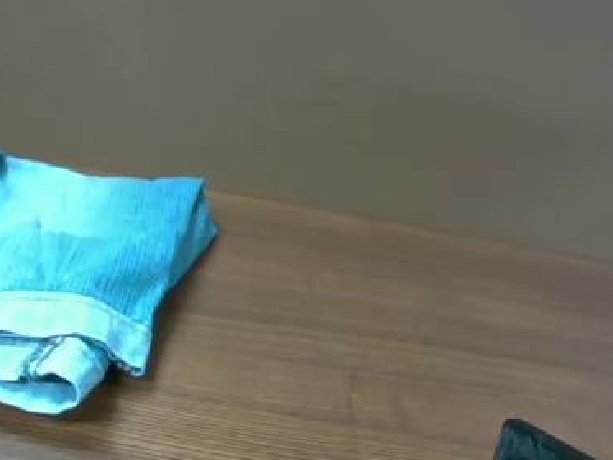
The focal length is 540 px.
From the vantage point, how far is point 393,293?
49.7 centimetres

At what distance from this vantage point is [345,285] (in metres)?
0.491

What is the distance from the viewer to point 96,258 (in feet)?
1.185

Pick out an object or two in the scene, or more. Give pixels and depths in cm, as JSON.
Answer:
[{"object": "pale blue garment", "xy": [10, 273], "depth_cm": 33.5}]

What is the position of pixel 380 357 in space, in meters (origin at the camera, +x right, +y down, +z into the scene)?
(0.055, 0.096, 0.407)

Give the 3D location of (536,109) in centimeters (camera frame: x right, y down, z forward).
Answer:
(23.5, -12.4, 59.0)

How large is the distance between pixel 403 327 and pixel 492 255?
8.49 inches

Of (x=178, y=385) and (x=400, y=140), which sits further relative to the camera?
(x=400, y=140)

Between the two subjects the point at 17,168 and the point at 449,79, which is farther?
the point at 449,79

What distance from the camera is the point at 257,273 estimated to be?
1.554ft

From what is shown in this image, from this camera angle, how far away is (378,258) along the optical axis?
0.552 metres

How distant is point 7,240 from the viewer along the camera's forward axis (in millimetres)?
369

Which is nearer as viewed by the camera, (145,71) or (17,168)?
(17,168)

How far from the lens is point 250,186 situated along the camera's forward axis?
61.8cm

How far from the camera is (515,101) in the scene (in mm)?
585

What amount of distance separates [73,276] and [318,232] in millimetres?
293

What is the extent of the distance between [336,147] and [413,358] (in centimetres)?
26.9

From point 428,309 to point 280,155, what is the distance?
0.237m
